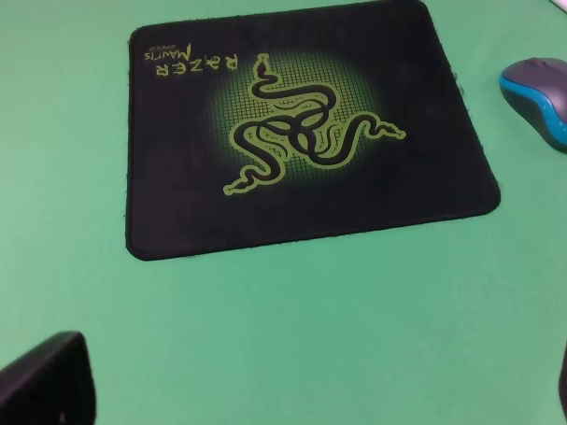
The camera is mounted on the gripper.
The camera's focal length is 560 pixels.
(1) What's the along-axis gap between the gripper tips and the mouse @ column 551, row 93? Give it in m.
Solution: 0.335 meters.
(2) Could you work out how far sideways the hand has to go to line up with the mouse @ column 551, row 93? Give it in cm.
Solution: Right by 18.6 centimeters.
